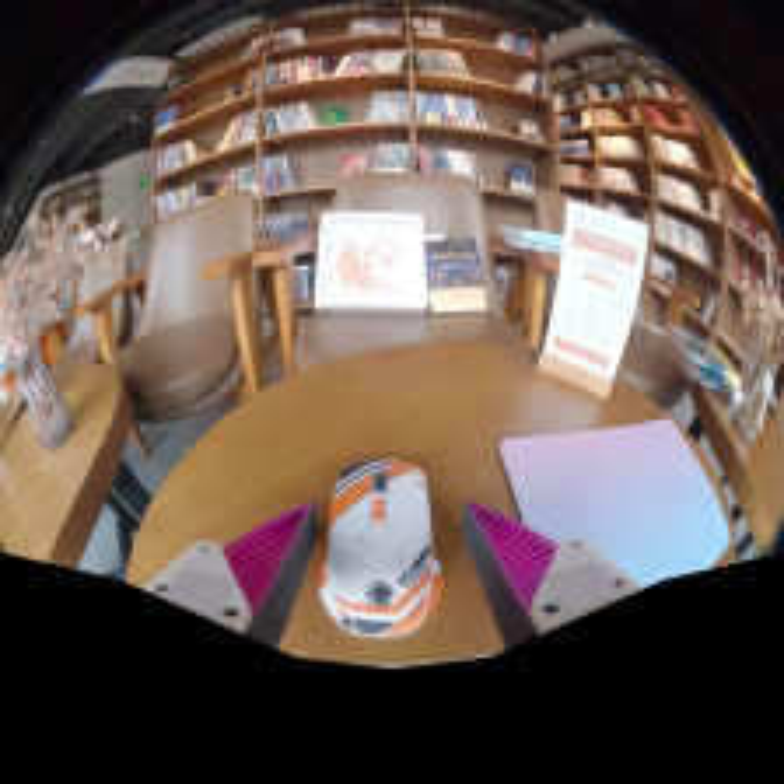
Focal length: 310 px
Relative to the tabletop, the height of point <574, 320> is 0.070 m.
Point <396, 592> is 0.034 m above the tabletop.
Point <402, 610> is 0.027 m above the tabletop.
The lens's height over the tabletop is 0.188 m.
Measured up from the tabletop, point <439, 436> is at 0.000 m.
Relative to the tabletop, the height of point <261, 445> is 0.000 m.
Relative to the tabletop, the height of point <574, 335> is 0.052 m.
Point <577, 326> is 0.065 m above the tabletop.
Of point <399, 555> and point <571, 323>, point <399, 555> is lower.
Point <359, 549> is 0.036 m above the tabletop.
